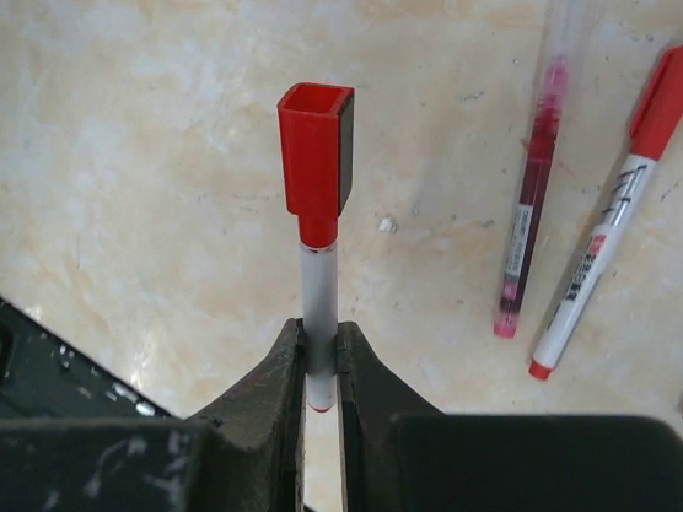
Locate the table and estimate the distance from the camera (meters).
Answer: (x=132, y=149), 0.248 m
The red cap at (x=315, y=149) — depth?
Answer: 0.088 m
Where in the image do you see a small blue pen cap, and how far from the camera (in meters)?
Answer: not found
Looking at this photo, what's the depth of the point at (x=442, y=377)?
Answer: 0.230 m
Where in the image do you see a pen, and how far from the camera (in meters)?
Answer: (x=320, y=286), 0.115 m
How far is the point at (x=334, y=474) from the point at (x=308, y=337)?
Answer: 0.162 m
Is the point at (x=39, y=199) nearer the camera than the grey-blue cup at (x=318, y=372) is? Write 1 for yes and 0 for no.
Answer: not visible
